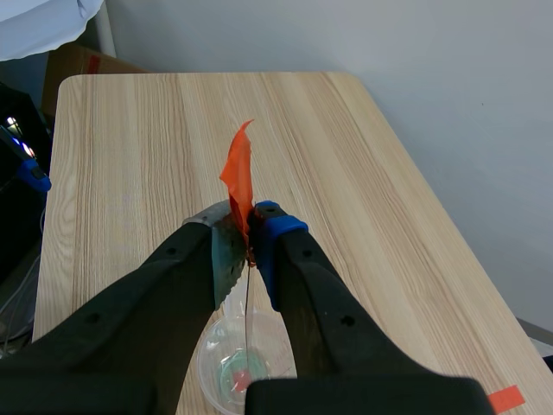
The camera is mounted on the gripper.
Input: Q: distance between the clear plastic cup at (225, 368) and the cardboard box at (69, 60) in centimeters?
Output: 88.0
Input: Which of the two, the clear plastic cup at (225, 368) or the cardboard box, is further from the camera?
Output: cardboard box
